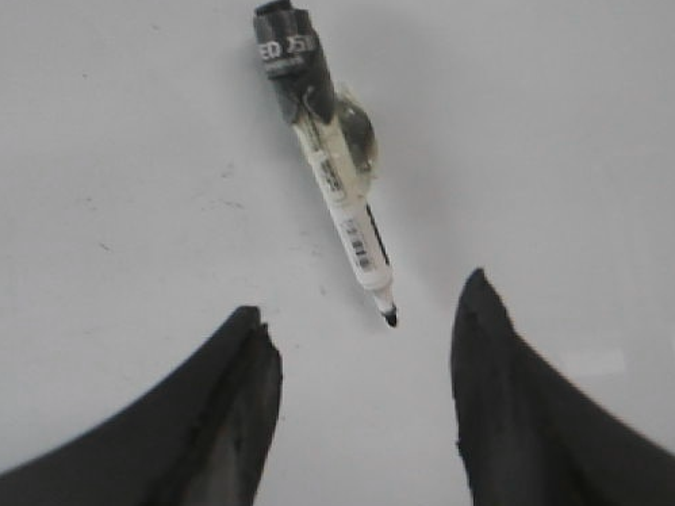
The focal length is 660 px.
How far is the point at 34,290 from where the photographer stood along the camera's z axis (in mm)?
290

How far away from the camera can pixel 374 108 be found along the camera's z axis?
252mm

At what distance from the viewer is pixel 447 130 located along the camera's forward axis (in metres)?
0.255

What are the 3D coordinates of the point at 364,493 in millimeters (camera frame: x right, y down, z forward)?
(14, 117, 336)

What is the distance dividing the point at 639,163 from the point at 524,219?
0.164 feet

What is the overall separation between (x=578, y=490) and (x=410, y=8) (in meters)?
0.199

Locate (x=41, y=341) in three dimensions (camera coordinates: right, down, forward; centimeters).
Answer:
(-12.9, 3.8, 30.1)

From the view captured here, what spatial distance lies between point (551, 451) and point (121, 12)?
219 mm

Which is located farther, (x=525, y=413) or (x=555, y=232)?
(x=555, y=232)

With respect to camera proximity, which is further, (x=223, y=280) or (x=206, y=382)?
(x=223, y=280)

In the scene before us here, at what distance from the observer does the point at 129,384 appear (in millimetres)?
310

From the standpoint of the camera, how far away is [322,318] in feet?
0.963

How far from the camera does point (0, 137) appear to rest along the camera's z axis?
0.855 ft

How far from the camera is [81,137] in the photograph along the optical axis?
260 mm

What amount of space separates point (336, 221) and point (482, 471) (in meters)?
0.151

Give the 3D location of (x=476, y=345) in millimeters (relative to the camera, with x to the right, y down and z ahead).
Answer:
(23, 16, 112)

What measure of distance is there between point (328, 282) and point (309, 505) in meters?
0.123

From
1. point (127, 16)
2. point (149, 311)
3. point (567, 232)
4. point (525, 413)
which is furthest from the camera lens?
point (149, 311)

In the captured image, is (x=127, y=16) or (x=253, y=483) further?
(x=127, y=16)

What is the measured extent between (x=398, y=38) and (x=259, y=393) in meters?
0.169

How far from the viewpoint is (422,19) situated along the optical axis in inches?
9.34

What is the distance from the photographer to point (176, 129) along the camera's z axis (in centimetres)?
25.8

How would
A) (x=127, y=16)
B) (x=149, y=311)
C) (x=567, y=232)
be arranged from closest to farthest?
(x=127, y=16) → (x=567, y=232) → (x=149, y=311)
